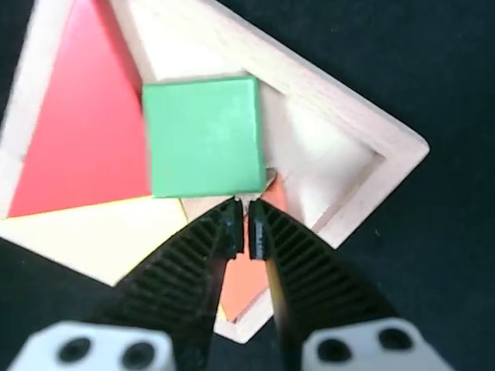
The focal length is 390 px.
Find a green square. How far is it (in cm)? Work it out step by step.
Location: (205, 137)
Opposite edges: (200, 80), (209, 196)
Span in pixels = √((209 − 200)² + (196 − 80)²) = 116 px
Real span ≈ 3.8 cm
Distance = focal length × real span / span in pixels = 390 × 3.8 / 116 = 12.8 cm
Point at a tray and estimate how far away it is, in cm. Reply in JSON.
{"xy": [367, 125], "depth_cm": 12.7}
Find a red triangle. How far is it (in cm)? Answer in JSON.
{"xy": [78, 121], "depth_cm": 12.9}
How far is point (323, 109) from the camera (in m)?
0.12
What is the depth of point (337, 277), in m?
0.10
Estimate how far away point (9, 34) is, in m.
0.12
